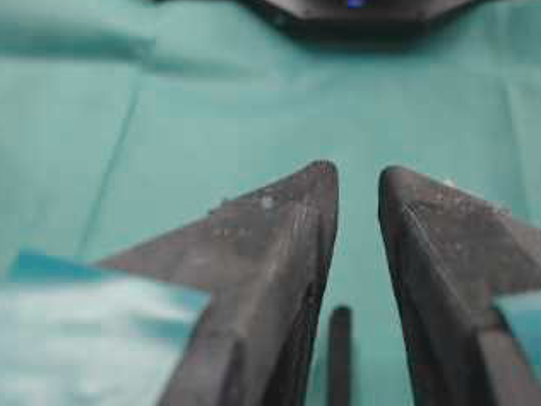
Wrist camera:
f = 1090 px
How much distance lies between pixel [228, 89] and pixel [293, 100], point to point?
A: 4.3cm
B: 2.1cm
C: 1.0cm
A
I need to know: is pixel [40, 98] over 40cm from the camera?
A: Yes
B: No
A
Estimate how far from the lens pixel [196, 179] is.
A: 25.9cm
B: 65.7cm
C: 104.7cm
D: 41.2cm
B
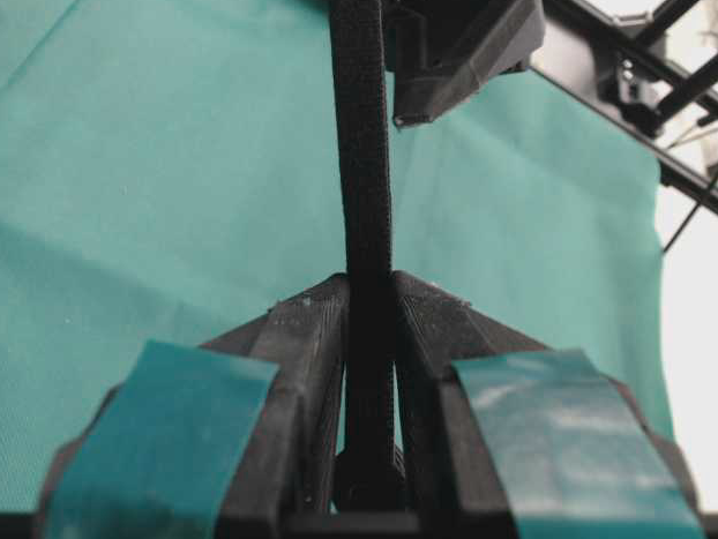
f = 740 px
How much distance lies between pixel [509, 187] and pixel [643, 206], point to point?
A: 33.5cm
B: 10.4cm
C: 18.7cm
D: 60.2cm
C
I need to know: is pixel [643, 206] over 110cm from the camera?
A: No
B: Yes
A
Estimate how far from the lens pixel [471, 254] is.
A: 54.9cm
B: 78.2cm
A
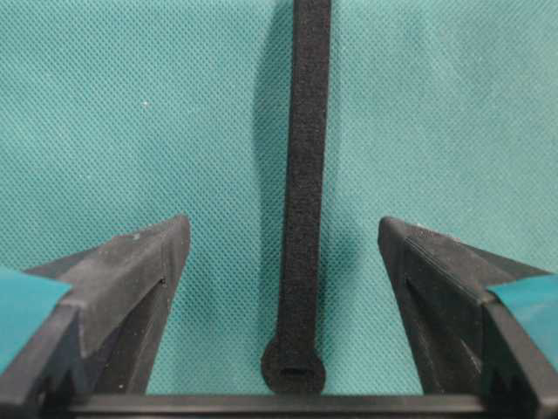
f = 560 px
How much distance lies between pixel [346, 306] and pixel [312, 79], point to point?
A: 6.7cm
B: 9.5cm
A
I need to know: is pixel [312, 79] over 30cm from the camera?
A: No
B: Yes
A
Estimate how far from the lens pixel [32, 224] is.
A: 16.4cm
B: 52.5cm
C: 29.3cm
A
